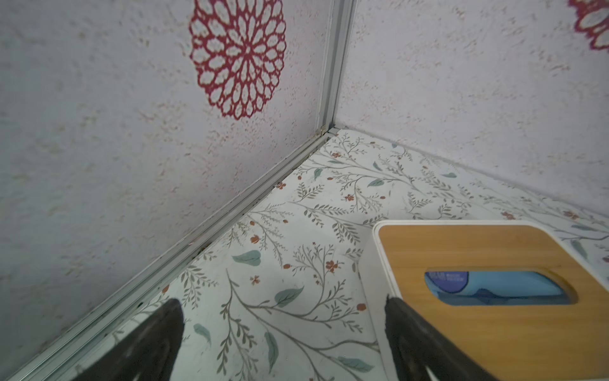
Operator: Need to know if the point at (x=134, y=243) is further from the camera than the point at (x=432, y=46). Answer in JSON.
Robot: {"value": false}
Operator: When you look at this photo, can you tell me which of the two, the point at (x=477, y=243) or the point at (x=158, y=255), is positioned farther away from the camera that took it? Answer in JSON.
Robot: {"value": "point at (x=158, y=255)"}
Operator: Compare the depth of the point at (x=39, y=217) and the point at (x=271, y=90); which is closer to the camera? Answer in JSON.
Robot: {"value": "point at (x=39, y=217)"}
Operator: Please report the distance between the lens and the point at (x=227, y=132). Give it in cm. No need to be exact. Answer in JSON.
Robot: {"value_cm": 31}
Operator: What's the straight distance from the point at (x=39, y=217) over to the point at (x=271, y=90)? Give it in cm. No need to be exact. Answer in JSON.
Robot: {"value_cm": 31}
